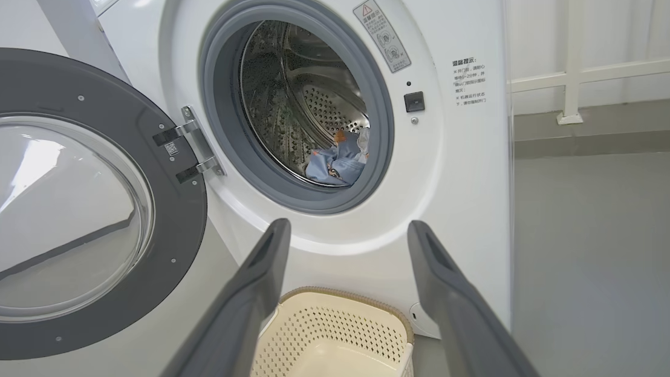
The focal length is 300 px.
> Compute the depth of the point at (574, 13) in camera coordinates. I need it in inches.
28.8 inches.
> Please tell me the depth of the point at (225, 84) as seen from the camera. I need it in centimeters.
47.2 centimeters.
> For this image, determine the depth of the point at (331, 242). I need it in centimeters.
52.8 centimeters.
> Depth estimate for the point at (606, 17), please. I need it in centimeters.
74.1 centimeters.
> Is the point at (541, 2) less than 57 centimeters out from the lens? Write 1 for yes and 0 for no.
0
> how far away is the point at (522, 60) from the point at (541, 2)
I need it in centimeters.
15.7 centimeters.
